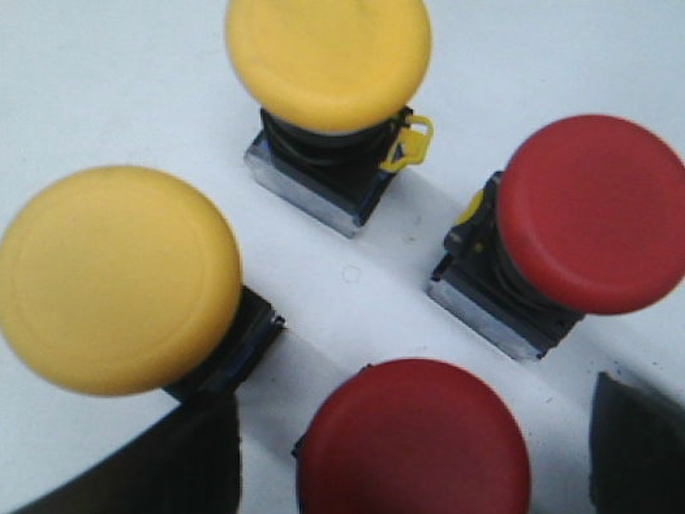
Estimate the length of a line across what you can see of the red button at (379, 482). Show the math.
Real size ≈ 3.8 cm
Opposite edges: (298, 482), (529, 482)
Apparent size = 529 - 298 = 231 px
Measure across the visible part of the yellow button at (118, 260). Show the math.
Real size ≈ 3.8 cm
Opposite edges: (118, 167), (118, 393)
Apparent size = 393 - 167 = 226 px
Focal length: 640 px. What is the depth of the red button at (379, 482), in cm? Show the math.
Depth = focal length · real size / apparent size = 640 · 3.8 / 231 = 10.5 cm
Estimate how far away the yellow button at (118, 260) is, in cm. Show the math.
Depth = focal length · real size / apparent size = 640 · 3.8 / 226 = 10.8 cm
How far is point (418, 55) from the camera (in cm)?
12.1
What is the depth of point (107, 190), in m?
0.106
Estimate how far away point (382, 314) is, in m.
0.185
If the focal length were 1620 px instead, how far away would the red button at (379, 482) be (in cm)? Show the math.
Depth = focal length · real size / apparent size = 1620 · 3.8 / 231 = 26.6 cm
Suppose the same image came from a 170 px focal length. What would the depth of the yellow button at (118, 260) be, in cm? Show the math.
Depth = focal length · real size / apparent size = 170 · 3.8 / 226 = 2.9 cm
